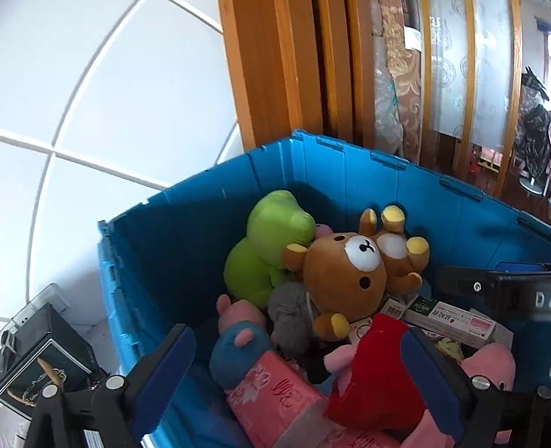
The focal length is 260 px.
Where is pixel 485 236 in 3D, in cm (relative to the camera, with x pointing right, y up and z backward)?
(26.0, -0.8, -25.2)

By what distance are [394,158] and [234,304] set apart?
32.7cm

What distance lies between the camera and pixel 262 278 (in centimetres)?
40.5

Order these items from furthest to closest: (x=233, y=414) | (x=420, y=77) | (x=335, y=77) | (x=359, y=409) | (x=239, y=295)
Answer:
1. (x=420, y=77)
2. (x=335, y=77)
3. (x=239, y=295)
4. (x=233, y=414)
5. (x=359, y=409)

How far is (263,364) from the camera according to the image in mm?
260

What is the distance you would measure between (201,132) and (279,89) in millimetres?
214

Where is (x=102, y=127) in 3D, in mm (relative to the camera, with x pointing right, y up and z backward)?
(-360, 210, -434)

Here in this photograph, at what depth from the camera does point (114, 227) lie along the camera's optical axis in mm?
337

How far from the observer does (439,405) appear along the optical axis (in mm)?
59

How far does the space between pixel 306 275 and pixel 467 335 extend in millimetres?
213

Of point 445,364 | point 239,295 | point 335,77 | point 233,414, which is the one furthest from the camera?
point 335,77

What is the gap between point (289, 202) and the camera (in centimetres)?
40.3

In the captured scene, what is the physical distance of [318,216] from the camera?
1.695ft

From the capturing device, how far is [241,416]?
212 mm

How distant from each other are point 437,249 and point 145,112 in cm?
60.7

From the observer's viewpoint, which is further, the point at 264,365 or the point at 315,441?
the point at 264,365

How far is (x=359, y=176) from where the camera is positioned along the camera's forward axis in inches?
15.61

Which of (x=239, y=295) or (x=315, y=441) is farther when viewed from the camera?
(x=239, y=295)

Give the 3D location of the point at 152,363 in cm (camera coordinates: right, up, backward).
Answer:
(-4.5, -4.8, -7.7)

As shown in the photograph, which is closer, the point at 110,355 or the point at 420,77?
the point at 110,355

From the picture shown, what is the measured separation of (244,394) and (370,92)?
0.868 metres

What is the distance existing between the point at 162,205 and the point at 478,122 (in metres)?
1.250

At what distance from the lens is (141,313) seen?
0.208 meters
